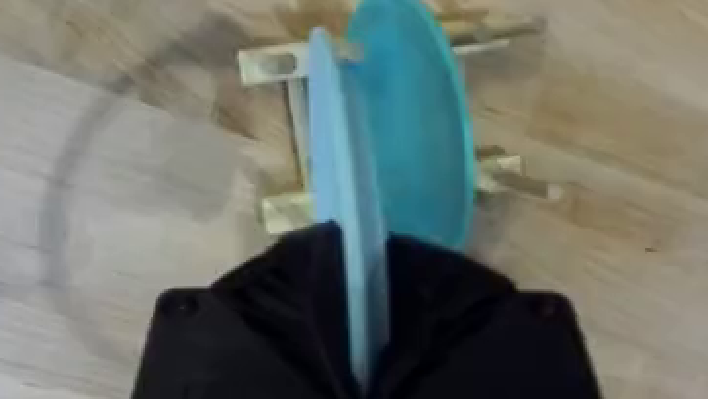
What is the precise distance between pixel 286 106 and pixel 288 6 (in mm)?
45

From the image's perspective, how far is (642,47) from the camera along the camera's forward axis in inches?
14.48

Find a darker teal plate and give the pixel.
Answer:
(425, 120)

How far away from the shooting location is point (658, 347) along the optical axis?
1.310ft

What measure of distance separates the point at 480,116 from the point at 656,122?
0.099 meters

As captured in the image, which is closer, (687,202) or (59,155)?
(59,155)

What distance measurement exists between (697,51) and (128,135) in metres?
0.291

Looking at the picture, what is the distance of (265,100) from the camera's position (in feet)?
1.084

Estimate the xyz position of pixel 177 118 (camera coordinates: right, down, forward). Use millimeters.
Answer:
(-80, -37, 324)

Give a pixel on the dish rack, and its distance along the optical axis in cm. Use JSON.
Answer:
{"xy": [280, 59], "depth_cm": 31.0}

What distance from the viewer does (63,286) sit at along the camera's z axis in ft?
1.061

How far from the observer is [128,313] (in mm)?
332

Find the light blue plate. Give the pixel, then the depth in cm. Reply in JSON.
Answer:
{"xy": [345, 171], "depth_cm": 17.3}

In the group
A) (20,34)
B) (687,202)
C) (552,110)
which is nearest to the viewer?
(20,34)

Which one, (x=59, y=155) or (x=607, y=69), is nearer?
(x=59, y=155)

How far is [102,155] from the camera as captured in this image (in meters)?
0.319

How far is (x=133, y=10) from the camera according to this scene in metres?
0.312

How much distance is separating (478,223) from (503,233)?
0.051 ft

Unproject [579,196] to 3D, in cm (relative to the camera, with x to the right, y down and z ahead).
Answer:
(11.8, -0.2, 37.4)

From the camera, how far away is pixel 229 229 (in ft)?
1.104
